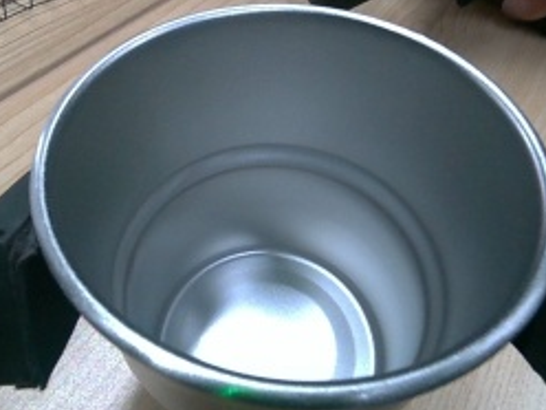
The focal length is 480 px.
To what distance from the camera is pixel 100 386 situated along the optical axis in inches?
5.06

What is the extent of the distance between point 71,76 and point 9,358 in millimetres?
153

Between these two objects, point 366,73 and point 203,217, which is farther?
point 203,217

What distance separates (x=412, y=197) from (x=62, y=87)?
6.04 inches

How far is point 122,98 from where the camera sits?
9.0 centimetres

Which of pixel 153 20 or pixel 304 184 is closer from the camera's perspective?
pixel 304 184

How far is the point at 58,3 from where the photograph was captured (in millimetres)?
225

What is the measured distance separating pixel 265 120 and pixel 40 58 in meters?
0.14

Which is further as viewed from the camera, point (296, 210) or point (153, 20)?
point (153, 20)

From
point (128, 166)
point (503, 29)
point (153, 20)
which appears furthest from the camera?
point (503, 29)

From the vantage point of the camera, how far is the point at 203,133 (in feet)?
0.35

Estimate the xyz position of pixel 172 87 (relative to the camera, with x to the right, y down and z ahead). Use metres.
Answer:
(-0.021, -0.024, 0.097)

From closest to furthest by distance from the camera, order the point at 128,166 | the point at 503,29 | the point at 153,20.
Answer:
the point at 128,166 < the point at 153,20 < the point at 503,29

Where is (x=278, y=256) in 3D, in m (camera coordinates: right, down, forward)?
(0.001, 0.014, 0.136)

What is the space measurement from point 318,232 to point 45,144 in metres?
0.08

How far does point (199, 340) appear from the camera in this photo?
0.396 feet

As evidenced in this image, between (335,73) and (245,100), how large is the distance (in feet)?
0.07

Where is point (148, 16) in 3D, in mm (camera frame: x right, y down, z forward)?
(-61, -93, 228)

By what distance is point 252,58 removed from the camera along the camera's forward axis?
101 millimetres

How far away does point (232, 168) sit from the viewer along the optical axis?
4.59 inches

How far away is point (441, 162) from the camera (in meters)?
0.10

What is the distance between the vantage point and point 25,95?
18.6 cm
